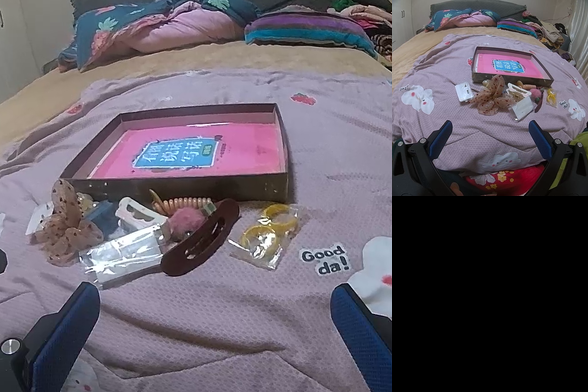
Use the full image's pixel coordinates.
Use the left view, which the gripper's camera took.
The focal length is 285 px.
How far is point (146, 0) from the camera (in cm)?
172.8
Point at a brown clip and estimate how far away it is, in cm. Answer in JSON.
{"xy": [201, 244], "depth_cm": 28.1}
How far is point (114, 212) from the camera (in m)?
0.325
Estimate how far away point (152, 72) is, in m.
0.928
